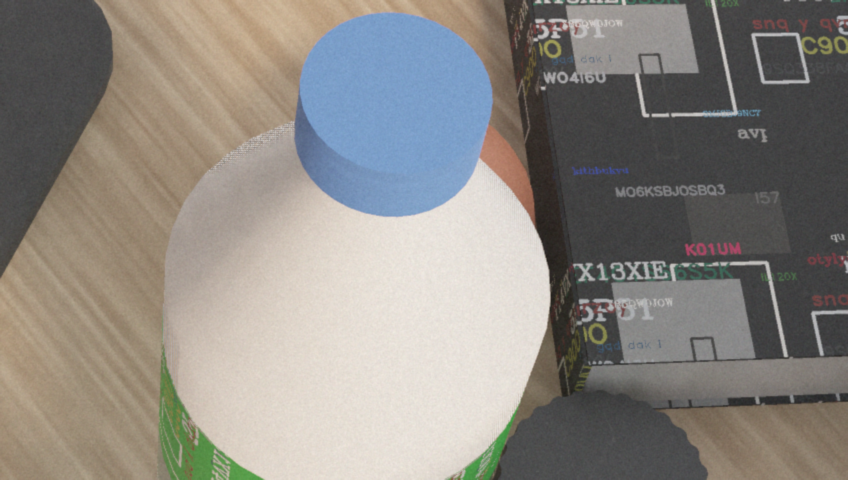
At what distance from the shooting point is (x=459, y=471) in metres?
0.386

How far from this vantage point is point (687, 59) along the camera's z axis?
0.552 metres

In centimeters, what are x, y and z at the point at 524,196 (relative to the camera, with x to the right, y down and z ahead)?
(2.4, -1.0, 50.4)

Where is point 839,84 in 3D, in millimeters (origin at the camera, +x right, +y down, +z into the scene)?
(108, -40, 554)

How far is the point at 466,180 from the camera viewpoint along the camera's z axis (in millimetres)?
336

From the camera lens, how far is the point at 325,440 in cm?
36.2

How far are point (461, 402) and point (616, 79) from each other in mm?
198

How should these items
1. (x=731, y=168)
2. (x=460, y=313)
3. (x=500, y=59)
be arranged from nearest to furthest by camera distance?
(x=460, y=313) < (x=731, y=168) < (x=500, y=59)

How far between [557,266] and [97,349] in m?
0.115

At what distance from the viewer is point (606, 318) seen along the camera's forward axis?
510 mm

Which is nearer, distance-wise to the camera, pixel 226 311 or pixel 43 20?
pixel 226 311

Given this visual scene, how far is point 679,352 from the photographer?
508mm

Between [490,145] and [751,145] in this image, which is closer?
[490,145]

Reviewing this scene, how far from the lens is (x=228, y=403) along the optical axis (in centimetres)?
36.5

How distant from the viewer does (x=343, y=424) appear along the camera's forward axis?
0.360 meters

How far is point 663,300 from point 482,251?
0.546ft

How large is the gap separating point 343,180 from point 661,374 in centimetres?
20.7

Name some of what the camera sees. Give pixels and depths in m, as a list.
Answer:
- bottle (354, 279): 0.345 m
